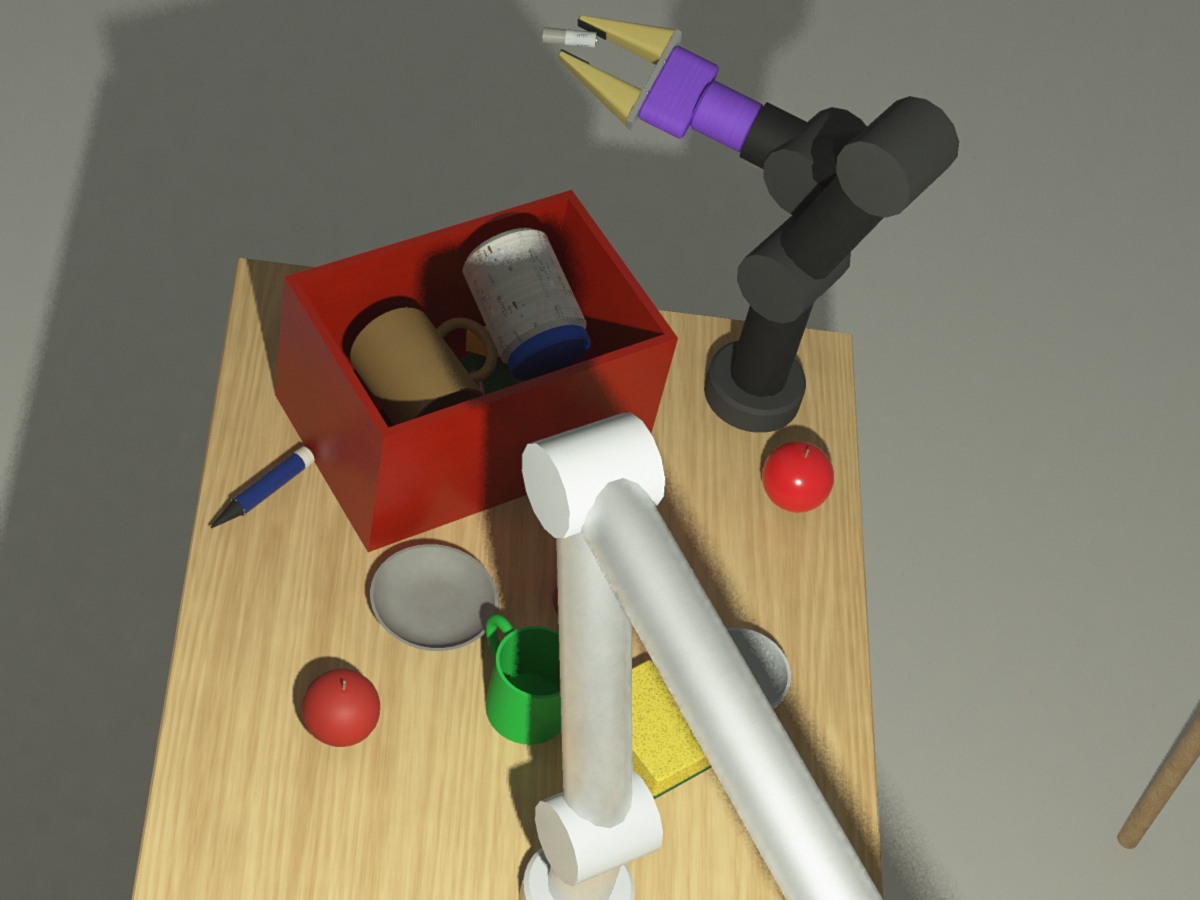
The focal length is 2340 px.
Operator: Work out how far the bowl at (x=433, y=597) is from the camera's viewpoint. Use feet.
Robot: 7.0
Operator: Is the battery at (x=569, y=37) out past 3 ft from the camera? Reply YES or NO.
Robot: YES.
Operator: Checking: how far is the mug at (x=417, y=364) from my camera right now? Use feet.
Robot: 6.9
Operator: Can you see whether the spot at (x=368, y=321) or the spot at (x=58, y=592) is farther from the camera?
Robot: spot at (x=58, y=592)
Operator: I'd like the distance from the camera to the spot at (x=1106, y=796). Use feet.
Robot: 10.1
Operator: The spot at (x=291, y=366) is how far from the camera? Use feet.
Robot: 7.1
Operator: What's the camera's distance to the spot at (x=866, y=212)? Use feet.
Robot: 6.7
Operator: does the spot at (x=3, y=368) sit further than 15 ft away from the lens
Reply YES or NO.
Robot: NO.
